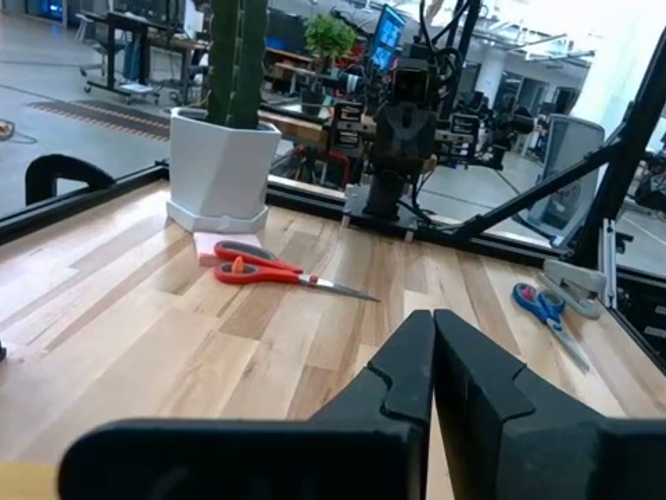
how far left-right is the red scissors relative to the hand
In inches, please.
left by 7.0
how far forward along the gripper's pointing direction is the red scissors relative to the finger tips
In inches, please. Just the number.
15.1
